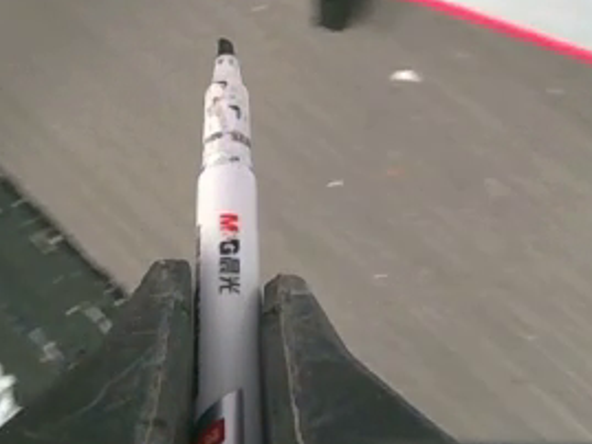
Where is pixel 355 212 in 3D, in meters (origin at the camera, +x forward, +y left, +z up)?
(0.468, -0.028, 0.005)

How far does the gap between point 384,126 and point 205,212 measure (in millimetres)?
312

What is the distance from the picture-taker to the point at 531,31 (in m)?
0.391

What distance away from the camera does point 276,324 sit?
0.120 meters

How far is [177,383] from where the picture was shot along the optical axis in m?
0.104

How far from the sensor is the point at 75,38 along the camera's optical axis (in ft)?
1.707

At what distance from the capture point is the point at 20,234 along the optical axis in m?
0.555

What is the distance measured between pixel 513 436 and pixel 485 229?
98mm

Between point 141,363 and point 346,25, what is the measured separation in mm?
350

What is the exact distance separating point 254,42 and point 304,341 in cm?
38.1

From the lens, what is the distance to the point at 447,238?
45.1 centimetres

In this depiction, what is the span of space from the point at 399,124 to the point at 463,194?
1.75 inches

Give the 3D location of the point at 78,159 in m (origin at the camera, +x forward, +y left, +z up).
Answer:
(0.532, 0.123, 0.036)

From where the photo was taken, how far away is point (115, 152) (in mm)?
521

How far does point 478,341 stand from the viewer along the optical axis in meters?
0.453

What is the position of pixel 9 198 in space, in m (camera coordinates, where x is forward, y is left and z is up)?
(0.555, 0.169, 0.014)

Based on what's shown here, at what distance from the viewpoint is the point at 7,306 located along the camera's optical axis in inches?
22.27
